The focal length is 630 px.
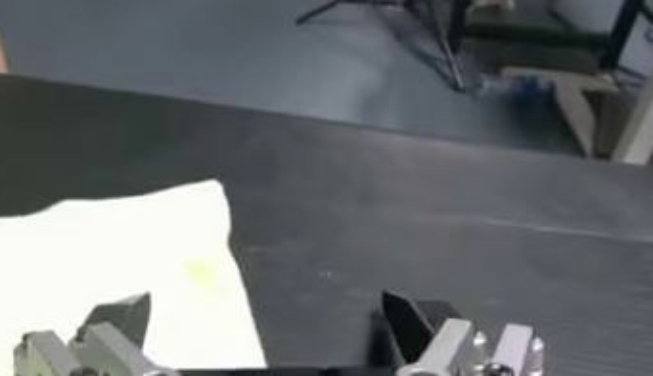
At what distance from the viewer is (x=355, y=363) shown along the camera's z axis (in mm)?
216

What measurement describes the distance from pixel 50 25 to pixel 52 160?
2017 millimetres

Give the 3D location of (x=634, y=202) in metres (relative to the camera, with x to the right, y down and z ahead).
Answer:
(0.134, 0.006, 0.299)

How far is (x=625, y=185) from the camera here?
308 mm

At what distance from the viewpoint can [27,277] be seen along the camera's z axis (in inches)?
8.92

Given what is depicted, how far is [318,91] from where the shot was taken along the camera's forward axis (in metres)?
1.851

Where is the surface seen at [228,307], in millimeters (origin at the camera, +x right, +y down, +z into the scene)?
(-35, 42, 223)

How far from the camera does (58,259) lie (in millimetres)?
229

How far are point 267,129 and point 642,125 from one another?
1.341 m

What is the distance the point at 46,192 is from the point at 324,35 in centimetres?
194.2

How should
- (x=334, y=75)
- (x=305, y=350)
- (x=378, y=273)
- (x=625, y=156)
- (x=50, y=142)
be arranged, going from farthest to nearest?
(x=334, y=75)
(x=625, y=156)
(x=50, y=142)
(x=378, y=273)
(x=305, y=350)

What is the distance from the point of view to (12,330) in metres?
0.228

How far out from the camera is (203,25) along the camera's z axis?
2119 millimetres

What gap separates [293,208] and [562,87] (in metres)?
1.818

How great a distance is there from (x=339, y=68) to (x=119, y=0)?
898mm

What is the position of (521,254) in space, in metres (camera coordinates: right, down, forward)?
(0.076, 0.026, 0.264)

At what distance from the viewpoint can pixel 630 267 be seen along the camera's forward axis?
0.874 ft

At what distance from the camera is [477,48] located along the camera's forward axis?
2108 millimetres

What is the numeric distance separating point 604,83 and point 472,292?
192.3 cm

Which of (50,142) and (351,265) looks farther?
(50,142)

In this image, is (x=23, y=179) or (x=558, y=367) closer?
(x=558, y=367)

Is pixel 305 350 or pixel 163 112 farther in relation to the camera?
pixel 163 112

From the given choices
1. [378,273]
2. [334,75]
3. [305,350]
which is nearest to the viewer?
[305,350]
